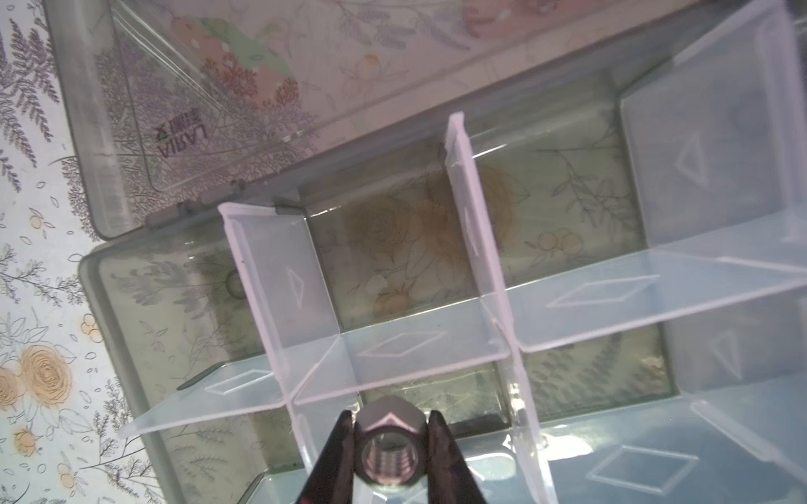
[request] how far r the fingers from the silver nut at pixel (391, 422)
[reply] 12 mm
